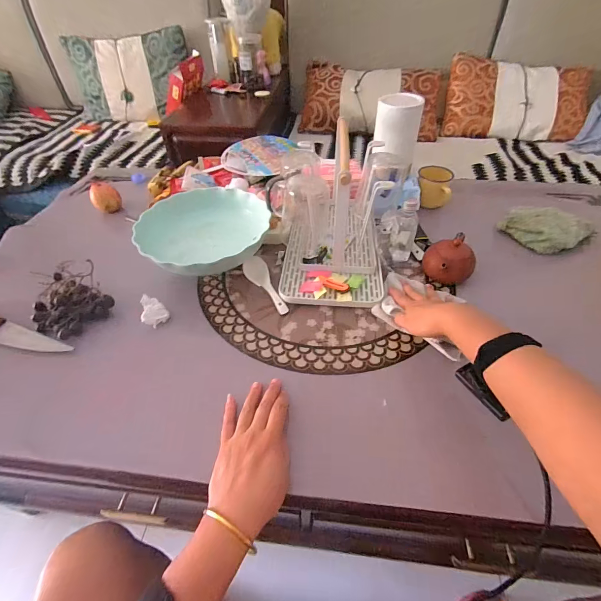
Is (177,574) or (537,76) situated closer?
(177,574)

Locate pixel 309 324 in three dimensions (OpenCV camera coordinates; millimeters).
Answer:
(14, 38, 511)

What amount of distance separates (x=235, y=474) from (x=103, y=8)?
208.8 centimetres

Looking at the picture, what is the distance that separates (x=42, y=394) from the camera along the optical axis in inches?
24.51

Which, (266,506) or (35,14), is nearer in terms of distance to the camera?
(266,506)

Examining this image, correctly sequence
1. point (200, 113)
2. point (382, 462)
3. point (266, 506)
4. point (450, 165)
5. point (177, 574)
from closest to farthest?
point (177, 574) → point (266, 506) → point (382, 462) → point (450, 165) → point (200, 113)

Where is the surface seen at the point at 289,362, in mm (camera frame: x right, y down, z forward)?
(-16, 90, 462)

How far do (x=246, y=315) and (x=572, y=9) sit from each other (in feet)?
5.920

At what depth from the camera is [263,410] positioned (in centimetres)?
38.0

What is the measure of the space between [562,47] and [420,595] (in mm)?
1979

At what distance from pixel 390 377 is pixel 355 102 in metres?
1.099

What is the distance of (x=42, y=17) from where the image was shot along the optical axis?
145.1 centimetres

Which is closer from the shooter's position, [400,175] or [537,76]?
[400,175]

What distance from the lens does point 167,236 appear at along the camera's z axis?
0.588 metres

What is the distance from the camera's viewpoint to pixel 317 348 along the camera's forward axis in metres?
0.479

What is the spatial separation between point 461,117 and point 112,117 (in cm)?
156.0

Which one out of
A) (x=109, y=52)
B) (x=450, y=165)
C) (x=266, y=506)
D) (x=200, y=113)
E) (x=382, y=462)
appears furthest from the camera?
(x=109, y=52)

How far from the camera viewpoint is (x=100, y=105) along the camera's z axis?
58.68 inches

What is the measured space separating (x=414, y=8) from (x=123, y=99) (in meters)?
1.299

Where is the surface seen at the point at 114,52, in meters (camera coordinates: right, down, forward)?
(-0.819, -1.089, 1.397)

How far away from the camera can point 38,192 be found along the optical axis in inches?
48.14

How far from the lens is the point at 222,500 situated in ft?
1.053

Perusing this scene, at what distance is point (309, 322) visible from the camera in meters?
0.512
